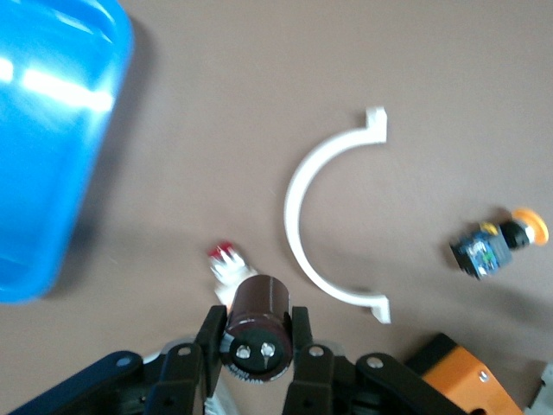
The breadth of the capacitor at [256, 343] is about 26 millimeters.
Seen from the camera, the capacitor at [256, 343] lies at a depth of 134 millimeters.
